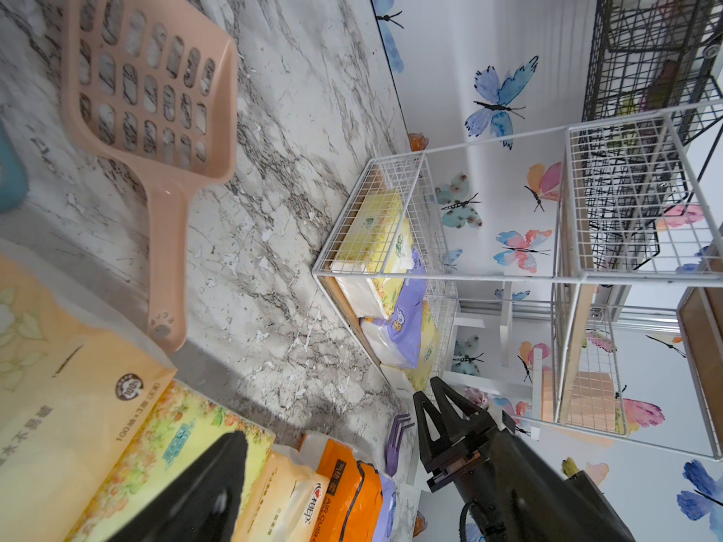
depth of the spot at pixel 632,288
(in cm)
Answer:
Close to 68.2 centimeters.
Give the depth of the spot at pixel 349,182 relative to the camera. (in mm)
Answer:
Maybe 387 millimeters.
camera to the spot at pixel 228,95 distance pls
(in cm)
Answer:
Around 21.3 centimeters.
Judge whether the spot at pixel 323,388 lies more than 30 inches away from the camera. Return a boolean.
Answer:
False
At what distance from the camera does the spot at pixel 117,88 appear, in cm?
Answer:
Around 16.9 centimeters.
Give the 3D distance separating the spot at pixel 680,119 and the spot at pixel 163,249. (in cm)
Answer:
Close to 61.1 centimeters.
